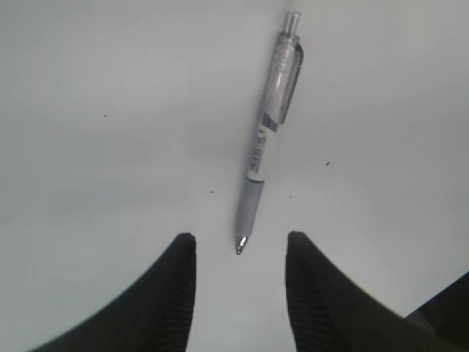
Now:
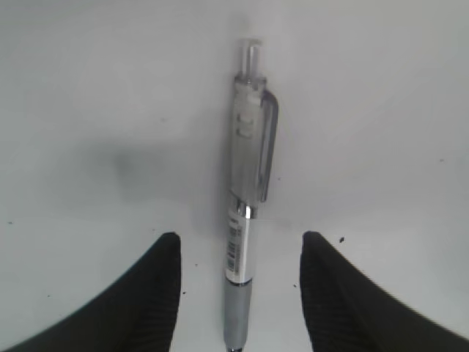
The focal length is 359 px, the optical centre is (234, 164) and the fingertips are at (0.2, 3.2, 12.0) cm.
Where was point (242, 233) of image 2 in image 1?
[265, 141]
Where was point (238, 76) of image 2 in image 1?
[282, 33]
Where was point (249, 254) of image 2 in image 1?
[268, 159]
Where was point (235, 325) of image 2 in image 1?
[247, 213]
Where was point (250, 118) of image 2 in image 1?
[287, 59]
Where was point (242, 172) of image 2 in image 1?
[272, 97]
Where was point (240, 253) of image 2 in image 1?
[262, 156]
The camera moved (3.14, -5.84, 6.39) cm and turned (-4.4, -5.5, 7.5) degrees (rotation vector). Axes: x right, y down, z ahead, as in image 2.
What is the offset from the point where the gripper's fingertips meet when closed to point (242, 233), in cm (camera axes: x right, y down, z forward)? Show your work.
Match in image 1: (265, 141)
Lens distortion: small
Corrected for the turn = (265, 141) rotated by (4.4, 5.5, -7.5) degrees = (295, 106)
Parallax in y = 106 − 233 = -127 px
Pixels from centre = 106 − 164 = -58 px
Depth = (focal length × move down − pixels from centre × move ahead) ÷ parallax = (359 × (-5.84) − (-58) × 6.39) ÷ (-127) = (-2096.56 − (-370.62)) ÷ (-127) = -1725.94 ÷ (-127) = 13.6 cm
Right of the camera = (x − centre x) × depth ÷ focal length = (242 − 234) × 13.6 ÷ 359 = 0.3 cm
Down from the camera = (y − centre y) × depth ÷ focal length = (233 − 164) × 13.6 ÷ 359 = 2.6 cm
Offset = (right, down, depth) − fingertips = (0.3, 2.6, 13.6) − (0.2, 3.2, 12.0) = (0.1, -0.6, 1.6) cm
Between the fingers? no
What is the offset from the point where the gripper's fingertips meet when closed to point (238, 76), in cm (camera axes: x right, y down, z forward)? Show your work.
Match in image 1: (282, 33)
Lens distortion: small
Corrected for the turn = (282, 33) rotated by (4.4, 5.5, -7.5) degrees = (299, -9)
Parallax in y = -9 − 76 = -85 px
Pixels from centre = -9 − 164 = -173 px
Depth = (focal length × move down − pixels from centre × move ahead) ÷ parallax = (359 × (-5.84) − (-173) × 6.39) ÷ (-85) = (-2096.56 − (-1105.47)) ÷ (-85) = -991.09 ÷ (-85) = 11.7 cm
Right of the camera = (x − centre x) × depth ÷ focal length = (238 − 234) × 11.7 ÷ 359 = 0.1 cm
Down from the camera = (y − centre y) × depth ÷ focal length = (76 − 164) × 11.7 ÷ 359 = -2.9 cm
Offset = (right, down, depth) − fingertips = (0.1, -2.9, 11.7) − (0.2, 3.2, 12.0) = (-0.1, -6.1, -0.3) cm
Between the fingers? no
